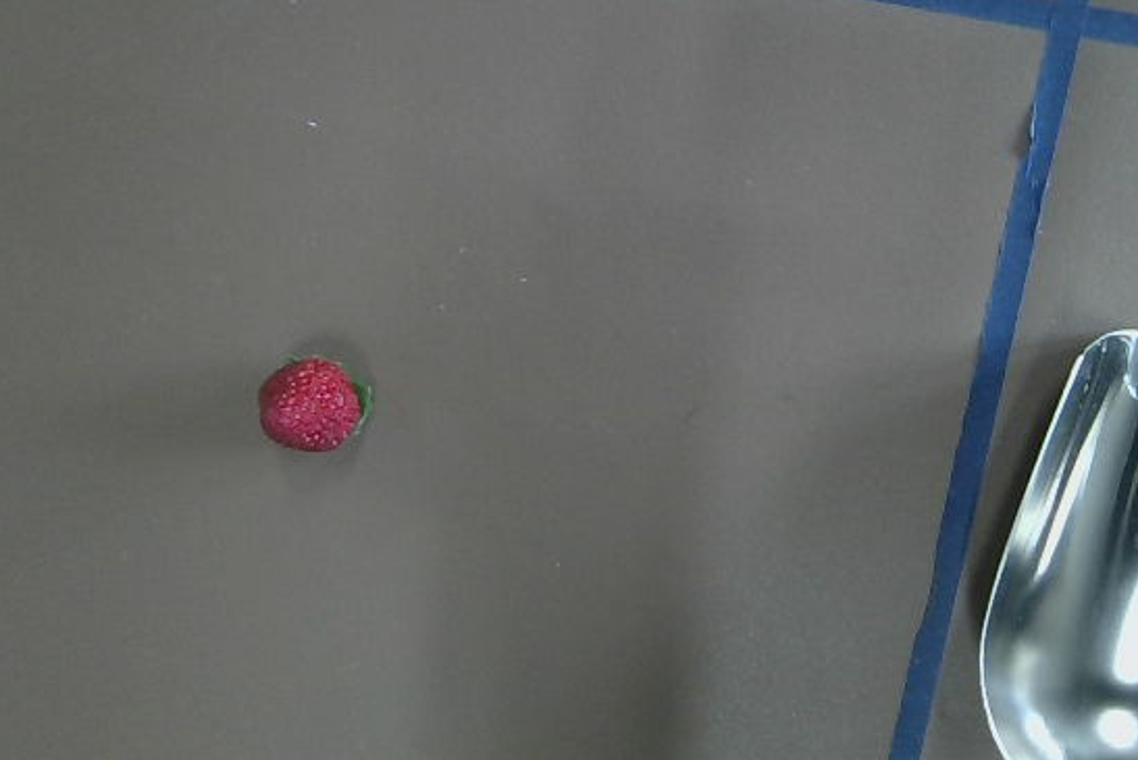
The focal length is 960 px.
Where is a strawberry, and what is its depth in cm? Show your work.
Pixel: (311, 400)
Edge pixels: (261, 403), (369, 403)
Size in the image = 369 - 261 = 108 px
Actual size ≈ 3.5 cm
Depth = focal length * actual size / size in the image = 960 * 3.5 / 108 = 31.1 cm
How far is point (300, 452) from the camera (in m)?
0.334
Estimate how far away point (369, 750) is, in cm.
33.5
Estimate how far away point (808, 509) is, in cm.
32.0
